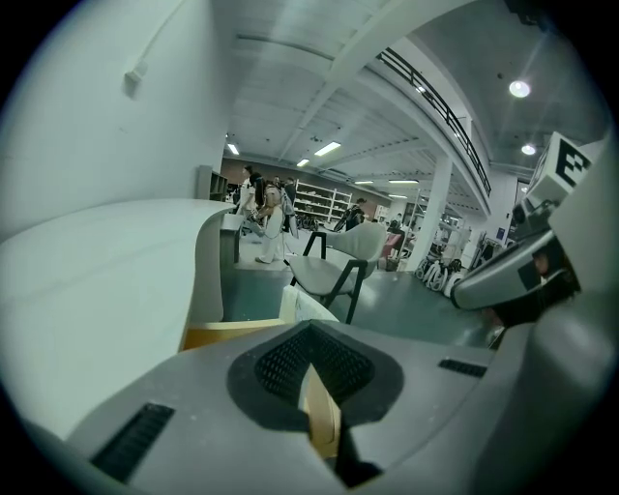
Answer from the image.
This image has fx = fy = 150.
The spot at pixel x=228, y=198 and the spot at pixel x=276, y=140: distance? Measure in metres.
2.222 m.

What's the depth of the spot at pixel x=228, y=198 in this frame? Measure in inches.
141.9 in.

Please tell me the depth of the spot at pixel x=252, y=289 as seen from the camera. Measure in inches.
50.0 in.

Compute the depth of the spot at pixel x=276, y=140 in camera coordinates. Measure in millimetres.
3701 mm.

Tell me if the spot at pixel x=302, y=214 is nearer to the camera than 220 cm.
No.

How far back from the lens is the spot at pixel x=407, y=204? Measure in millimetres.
4407 mm.

